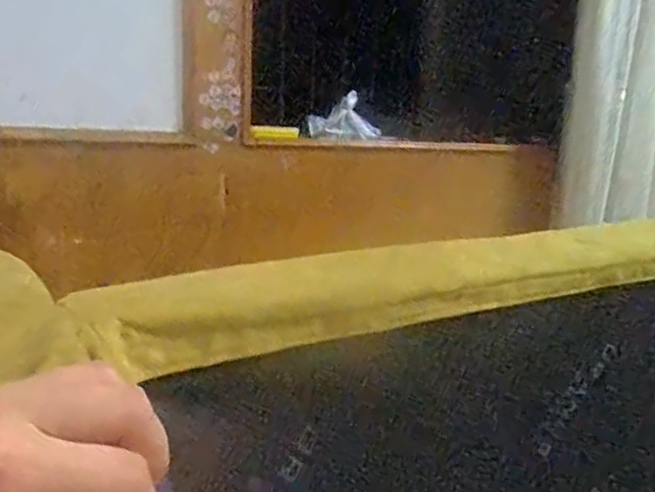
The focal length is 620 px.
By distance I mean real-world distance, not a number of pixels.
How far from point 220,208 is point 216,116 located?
171mm

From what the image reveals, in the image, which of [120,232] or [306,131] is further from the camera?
[306,131]

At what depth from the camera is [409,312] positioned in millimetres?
565

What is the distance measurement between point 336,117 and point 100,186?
1.740 feet

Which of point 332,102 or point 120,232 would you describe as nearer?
point 120,232

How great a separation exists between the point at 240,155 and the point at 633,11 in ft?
2.78

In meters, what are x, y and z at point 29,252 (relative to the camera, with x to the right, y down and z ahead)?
(-0.503, 0.011, 1.052)

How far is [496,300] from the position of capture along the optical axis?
0.62 m

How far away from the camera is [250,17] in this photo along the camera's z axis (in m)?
1.15

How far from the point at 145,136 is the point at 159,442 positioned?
3.190 feet

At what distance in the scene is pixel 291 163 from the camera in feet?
4.09

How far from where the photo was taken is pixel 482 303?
61.1 cm

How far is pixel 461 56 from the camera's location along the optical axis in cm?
142.9

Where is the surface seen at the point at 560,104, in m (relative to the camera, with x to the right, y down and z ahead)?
(0.534, -0.325, 1.429)

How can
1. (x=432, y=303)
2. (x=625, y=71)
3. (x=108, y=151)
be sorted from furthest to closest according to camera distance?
(x=625, y=71) > (x=108, y=151) > (x=432, y=303)

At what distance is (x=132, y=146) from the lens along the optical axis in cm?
109.9

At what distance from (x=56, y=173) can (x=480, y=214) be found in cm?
87.2

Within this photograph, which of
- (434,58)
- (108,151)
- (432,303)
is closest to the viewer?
(432,303)

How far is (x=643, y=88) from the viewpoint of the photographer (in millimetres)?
1290

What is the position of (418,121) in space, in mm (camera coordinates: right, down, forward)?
(215, -294, 1478)

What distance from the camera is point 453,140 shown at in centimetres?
146.4

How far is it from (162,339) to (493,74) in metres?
1.20
